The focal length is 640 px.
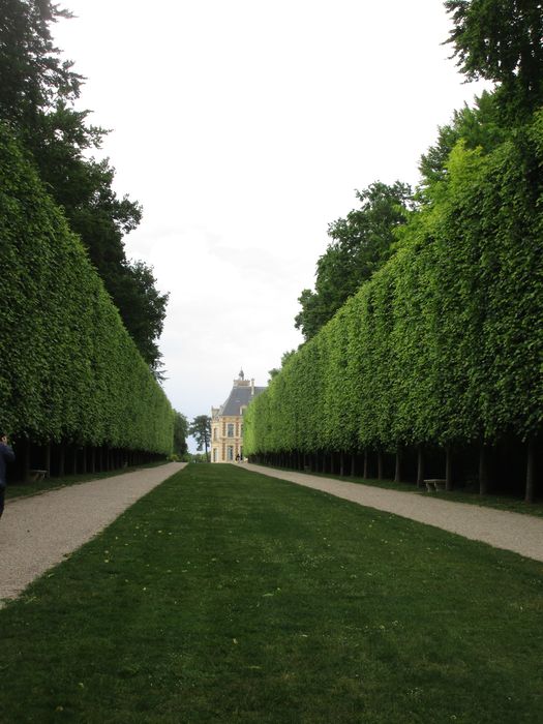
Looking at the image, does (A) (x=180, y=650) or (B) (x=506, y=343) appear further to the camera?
(B) (x=506, y=343)

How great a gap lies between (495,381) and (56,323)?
13978 millimetres

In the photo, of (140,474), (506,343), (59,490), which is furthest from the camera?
(140,474)

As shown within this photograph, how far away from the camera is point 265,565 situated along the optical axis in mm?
7957

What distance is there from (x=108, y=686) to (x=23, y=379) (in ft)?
49.3

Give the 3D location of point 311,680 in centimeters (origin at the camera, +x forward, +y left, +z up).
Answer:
(429, -27, -214)

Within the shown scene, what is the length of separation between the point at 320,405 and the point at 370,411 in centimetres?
1034

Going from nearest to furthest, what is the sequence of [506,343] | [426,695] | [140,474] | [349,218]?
[426,695], [506,343], [140,474], [349,218]

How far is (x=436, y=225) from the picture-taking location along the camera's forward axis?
68.6 feet

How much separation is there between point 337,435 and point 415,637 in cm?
2753

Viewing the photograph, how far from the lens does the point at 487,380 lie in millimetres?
17016

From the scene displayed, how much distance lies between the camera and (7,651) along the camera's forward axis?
4.63 meters

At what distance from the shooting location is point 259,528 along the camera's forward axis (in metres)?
11.2

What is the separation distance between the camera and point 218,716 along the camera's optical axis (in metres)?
3.76

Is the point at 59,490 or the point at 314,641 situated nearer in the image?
the point at 314,641

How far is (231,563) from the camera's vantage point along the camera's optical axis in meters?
8.05

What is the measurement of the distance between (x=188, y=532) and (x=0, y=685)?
21.4 ft

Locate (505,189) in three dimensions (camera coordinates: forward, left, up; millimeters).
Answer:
(16281, -5985, 4409)

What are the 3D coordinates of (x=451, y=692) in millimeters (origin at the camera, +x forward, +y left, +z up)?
(4152, -1175, -2158)

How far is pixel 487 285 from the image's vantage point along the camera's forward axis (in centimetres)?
1731

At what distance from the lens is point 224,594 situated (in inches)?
254

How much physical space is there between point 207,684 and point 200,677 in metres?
0.11

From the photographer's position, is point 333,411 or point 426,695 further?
point 333,411
